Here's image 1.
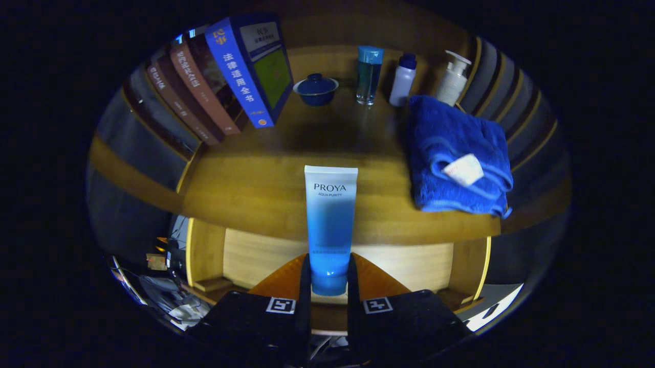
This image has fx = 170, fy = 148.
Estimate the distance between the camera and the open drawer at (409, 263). 270 mm
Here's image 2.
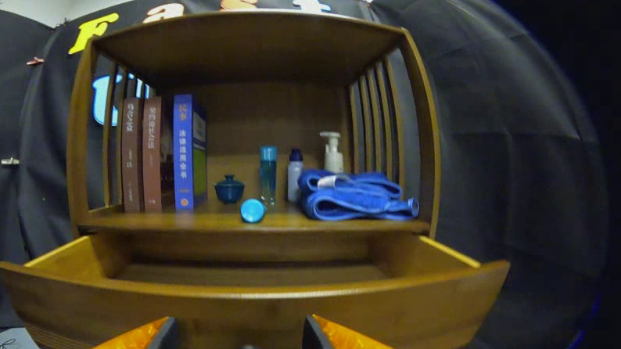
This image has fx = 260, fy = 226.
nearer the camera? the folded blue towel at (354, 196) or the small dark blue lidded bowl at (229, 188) The folded blue towel
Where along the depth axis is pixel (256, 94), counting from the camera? 658 mm
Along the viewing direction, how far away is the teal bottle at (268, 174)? 567 mm
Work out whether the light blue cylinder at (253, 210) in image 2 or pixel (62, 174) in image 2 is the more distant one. Pixel (62, 174) in image 2
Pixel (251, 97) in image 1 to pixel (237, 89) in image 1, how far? 27 mm
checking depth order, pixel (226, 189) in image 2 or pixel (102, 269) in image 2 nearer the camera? Pixel (102, 269) in image 2
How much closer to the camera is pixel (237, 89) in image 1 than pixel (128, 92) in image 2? 297 mm
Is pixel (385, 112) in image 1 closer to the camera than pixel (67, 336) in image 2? No
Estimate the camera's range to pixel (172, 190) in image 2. 507 mm
